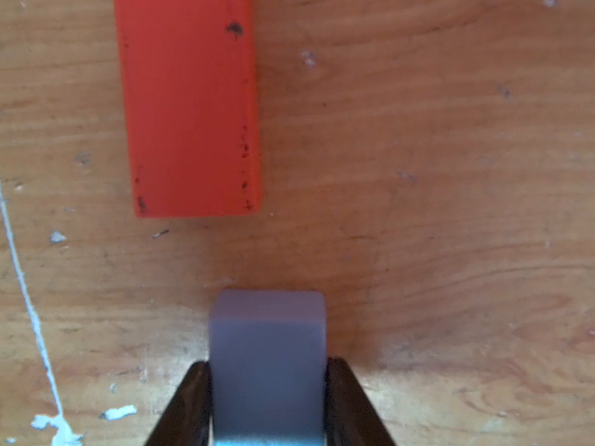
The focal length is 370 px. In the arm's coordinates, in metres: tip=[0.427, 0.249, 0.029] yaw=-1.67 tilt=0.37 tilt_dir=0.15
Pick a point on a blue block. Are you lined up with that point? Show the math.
Blue block: pixel (267, 322)
Where the gripper would land: (271, 380)
Offset right in the picture ~ -0.001 m
Offset up in the picture ~ 0.017 m
Picture right, in the arm's axes = (cos(yaw), sin(yaw)) = (cos(-1.67), sin(-1.67)) = (-0.099, -0.995)
Picture up, in the arm's axes = (-sin(yaw), cos(yaw)) = (0.995, -0.099)
Move = offset right * picture right + offset up * picture up = -0.001 * (-0.099, -0.995) + 0.017 * (0.995, -0.099) = (0.017, -0.001) m
New position = tip + move = (0.427, 0.249) + (0.017, -0.001) = (0.444, 0.248) m
Distance to move = sqrt(0.017**2 + (-0.001)**2) = 0.017 m
Lined up (within 0.02 m)? 0.017 < 0.02, so yes
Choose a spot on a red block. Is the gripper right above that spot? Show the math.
Red block: pixel (188, 65)
Where the gripper would land: (271, 380)
Offset right in the picture ~ -0.019 m
Offset up in the picture ~ 0.073 m
Picture right, in the arm's axes = (cos(yaw), sin(yaw)) = (cos(-1.67), sin(-1.67)) = (-0.099, -0.995)
Picture up, in the arm's axes = (-sin(yaw), cos(yaw)) = (0.995, -0.099)
Move = offset right * picture right + offset up * picture up = -0.019 * (-0.099, -0.995) + 0.073 * (0.995, -0.099) = (0.075, 0.012) m
New position = tip + move = (0.427, 0.249) + (0.075, 0.012) = (0.502, 0.261) m
Distance to move = sqrt(0.075**2 + 0.012**2) = 0.076 m
Lined up (within 0.02 m)? 0.076 >= 0.02, so no
